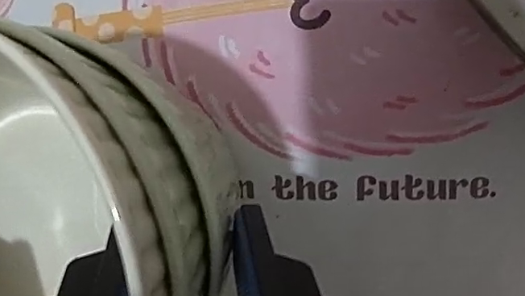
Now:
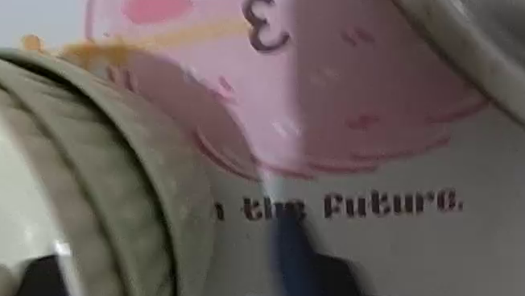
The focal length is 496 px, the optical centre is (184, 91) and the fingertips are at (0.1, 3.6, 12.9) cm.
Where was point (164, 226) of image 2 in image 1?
[198, 204]
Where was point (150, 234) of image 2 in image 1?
[187, 211]
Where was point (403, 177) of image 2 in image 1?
[437, 163]
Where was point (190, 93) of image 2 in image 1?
[227, 67]
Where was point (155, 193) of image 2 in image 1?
[189, 170]
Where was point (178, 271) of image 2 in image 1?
[211, 251]
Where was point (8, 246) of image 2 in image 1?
[29, 219]
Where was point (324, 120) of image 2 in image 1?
[361, 100]
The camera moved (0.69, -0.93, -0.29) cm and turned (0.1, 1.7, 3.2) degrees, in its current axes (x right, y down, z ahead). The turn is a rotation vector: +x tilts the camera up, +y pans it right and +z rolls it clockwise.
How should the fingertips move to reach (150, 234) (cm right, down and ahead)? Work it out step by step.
Match in image 1: (187, 211)
Lens distortion: too large to triangulate
Estimated depth ≈ 11.2 cm
Right of the camera = (x - centre x) × depth / focal length = (150 - 184) × 11.2 / 496 = -0.8 cm
Down from the camera = (y - centre y) × depth / focal length = (234 - 91) × 11.2 / 496 = 3.2 cm
Offset = (right, down, depth) - fingertips = (-0.8, 3.2, 11.2) - (0.1, 3.6, 12.9) = (-0.9, -0.4, -1.7) cm
Between the fingers? yes
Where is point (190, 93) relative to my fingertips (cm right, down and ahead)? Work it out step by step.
Match in image 1: (227, 67)
Lens distortion: small
With the camera's turn undone = (227, 67) rotated by (-0.1, -1.7, -3.2) degrees = (211, 66)
Parallax in y = 66 - 93 = -27 px
Pixels from centre = 66 - 91 = -25 px
Depth = (focal length × move down - pixels from centre × move ahead) / parallax = (496 × (-0.93) - (-25) × (-0.29)) / (-27) = (-461.28 - 7.25) / (-27) = -468.53 / (-27) = 17.4 cm
Right of the camera = (x - centre x) × depth / focal length = (190 - 184) × 17.4 / 496 = 0.2 cm
Down from the camera = (y - centre y) × depth / focal length = (93 - 91) × 17.4 / 496 = 0.1 cm
Offset = (right, down, depth) - fingertips = (0.2, 0.1, 17.4) - (0.1, 3.6, 12.9) = (0.1, -3.5, 4.5) cm
Between the fingers? no
